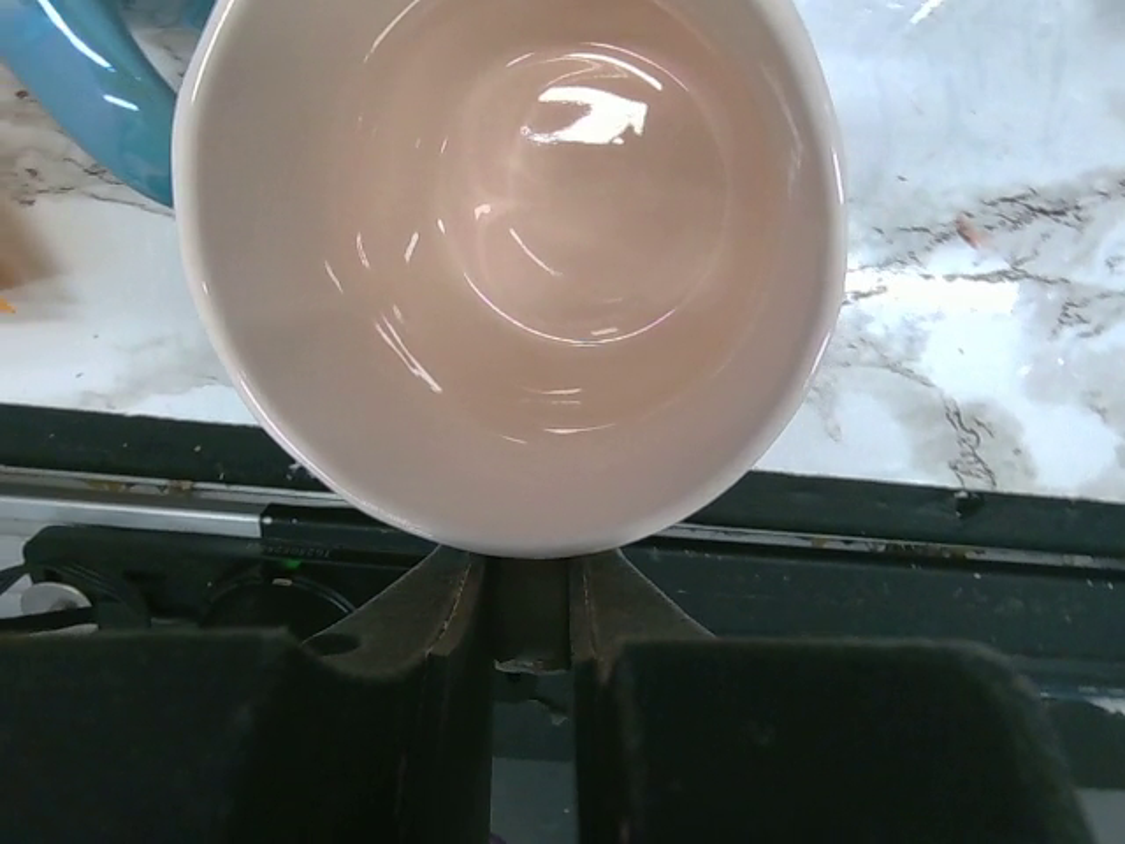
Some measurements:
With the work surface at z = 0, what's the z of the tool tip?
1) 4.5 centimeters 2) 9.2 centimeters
2
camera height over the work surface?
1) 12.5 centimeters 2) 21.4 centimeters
2
